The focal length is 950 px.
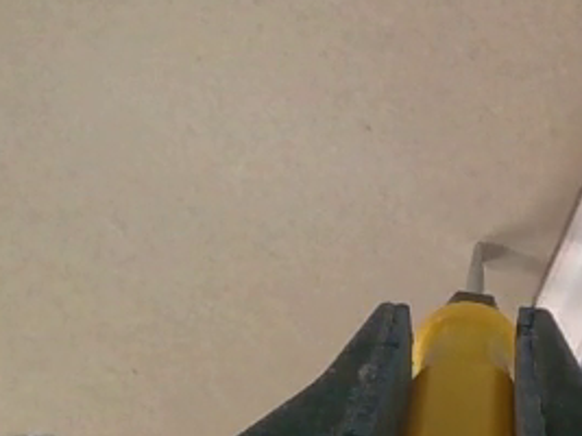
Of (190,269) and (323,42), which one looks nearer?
(323,42)

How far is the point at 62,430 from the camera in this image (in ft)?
0.982

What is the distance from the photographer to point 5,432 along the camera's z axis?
30.8 cm

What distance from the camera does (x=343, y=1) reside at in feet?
0.733

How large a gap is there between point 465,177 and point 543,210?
2.1 cm

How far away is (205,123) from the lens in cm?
24.7

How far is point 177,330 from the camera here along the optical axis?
0.272 m

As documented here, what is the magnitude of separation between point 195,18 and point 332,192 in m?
0.054

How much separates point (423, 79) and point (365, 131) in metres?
0.020

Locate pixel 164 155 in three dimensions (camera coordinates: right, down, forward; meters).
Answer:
(-0.031, -0.016, 0.254)

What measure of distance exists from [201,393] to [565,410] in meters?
0.192

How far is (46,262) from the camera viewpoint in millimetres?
281

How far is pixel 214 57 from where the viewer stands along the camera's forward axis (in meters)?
0.240

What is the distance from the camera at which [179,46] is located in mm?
243

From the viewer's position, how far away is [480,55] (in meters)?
0.215

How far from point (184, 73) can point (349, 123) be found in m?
0.044

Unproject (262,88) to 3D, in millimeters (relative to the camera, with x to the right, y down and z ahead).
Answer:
(-6, -32, 238)

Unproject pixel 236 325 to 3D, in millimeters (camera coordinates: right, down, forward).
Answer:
(-13, 29, 264)

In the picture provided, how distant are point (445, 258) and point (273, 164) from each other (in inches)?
1.93
